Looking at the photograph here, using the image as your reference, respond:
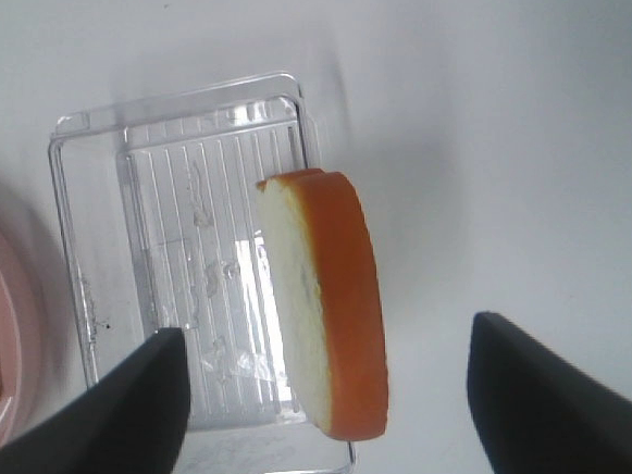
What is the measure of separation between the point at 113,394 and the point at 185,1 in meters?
0.275

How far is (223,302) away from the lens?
321mm

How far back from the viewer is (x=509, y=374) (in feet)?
0.319

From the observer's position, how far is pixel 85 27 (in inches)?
12.64

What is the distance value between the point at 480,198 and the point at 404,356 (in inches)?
3.80

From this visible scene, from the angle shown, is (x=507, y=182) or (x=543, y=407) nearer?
(x=543, y=407)

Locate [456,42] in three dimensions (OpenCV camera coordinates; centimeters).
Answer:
(7.4, -10.2, 28.5)

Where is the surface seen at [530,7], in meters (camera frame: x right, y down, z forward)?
(0.110, -0.118, 0.277)

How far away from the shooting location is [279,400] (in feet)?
1.051

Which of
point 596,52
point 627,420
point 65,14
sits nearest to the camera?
point 627,420

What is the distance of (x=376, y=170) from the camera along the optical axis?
11.75 inches

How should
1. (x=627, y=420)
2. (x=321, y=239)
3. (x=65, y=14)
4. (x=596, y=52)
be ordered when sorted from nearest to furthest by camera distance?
(x=627, y=420) < (x=321, y=239) < (x=596, y=52) < (x=65, y=14)

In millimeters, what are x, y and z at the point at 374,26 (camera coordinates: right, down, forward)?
(32, -114, 292)

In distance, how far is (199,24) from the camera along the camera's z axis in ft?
1.013

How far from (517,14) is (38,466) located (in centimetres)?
28.8

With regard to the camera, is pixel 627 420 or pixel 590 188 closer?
pixel 627 420

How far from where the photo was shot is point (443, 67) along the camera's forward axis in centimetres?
28.7

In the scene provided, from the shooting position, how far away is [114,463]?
0.082m

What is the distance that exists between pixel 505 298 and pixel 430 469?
105 millimetres

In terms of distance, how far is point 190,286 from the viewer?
32.4cm

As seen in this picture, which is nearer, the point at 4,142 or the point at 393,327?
the point at 393,327

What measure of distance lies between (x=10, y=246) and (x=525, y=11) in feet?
1.054

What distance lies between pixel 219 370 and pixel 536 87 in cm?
23.6
